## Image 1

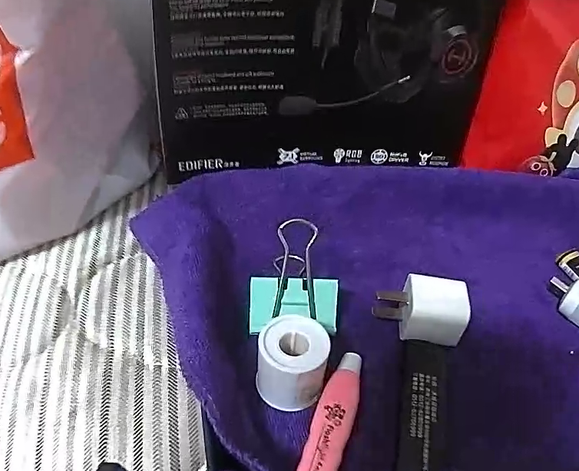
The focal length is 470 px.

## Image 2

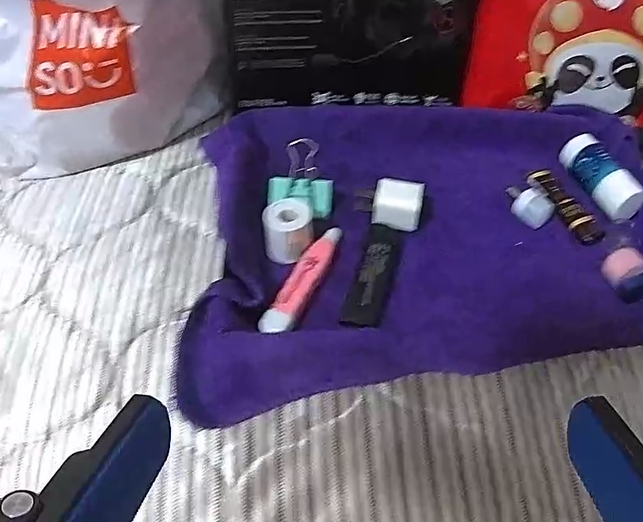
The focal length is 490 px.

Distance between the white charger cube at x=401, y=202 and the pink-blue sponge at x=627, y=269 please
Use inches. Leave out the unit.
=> 6.5
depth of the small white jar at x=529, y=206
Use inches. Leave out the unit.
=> 12.8
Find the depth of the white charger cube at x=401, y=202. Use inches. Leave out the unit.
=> 12.5
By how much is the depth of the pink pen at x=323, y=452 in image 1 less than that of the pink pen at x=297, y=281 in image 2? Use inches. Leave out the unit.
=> 5.1
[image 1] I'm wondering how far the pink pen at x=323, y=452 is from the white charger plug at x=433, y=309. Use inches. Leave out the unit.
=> 3.3
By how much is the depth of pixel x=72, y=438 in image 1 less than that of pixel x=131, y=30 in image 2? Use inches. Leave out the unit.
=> 3.9
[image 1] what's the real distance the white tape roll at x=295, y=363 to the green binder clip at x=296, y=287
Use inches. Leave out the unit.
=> 1.9
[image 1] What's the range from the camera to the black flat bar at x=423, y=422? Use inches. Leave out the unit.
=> 7.0
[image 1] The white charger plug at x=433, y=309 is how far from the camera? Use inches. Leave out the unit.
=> 8.1
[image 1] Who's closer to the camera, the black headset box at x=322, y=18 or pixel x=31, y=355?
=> pixel x=31, y=355
